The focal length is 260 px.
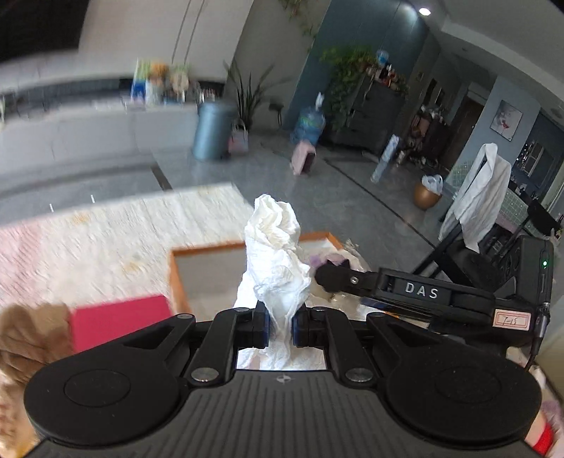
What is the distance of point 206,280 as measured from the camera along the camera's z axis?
0.374 metres

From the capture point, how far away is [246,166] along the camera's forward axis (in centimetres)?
177.7

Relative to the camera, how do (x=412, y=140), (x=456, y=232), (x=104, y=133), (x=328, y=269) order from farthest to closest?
(x=412, y=140)
(x=104, y=133)
(x=456, y=232)
(x=328, y=269)

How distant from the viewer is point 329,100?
2.426 m

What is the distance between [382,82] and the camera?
7.928 ft

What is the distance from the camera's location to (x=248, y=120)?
74.82 inches

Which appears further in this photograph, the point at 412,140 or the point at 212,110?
the point at 412,140

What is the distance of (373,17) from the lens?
6.421 ft

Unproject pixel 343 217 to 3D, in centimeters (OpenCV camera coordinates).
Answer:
(38.7, -11.7, 167.4)

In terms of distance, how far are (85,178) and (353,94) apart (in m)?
2.421

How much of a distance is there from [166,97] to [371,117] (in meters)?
2.235

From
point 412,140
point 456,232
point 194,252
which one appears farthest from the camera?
point 412,140

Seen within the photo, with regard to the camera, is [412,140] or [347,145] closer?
[347,145]

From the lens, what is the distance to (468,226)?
0.785 m

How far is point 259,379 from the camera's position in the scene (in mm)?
59

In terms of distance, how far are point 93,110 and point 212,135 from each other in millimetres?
794

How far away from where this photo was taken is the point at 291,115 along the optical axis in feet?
7.893

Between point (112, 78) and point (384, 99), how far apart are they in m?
2.719

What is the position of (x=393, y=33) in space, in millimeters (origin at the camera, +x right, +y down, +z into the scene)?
(1307, -2407, 2230)

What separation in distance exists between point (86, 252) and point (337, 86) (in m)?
2.606

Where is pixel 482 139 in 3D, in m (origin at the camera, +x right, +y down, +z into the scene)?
(2.884, -1.396, 2.811)

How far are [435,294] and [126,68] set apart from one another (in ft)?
6.203

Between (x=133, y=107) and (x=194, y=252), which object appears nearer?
(x=194, y=252)
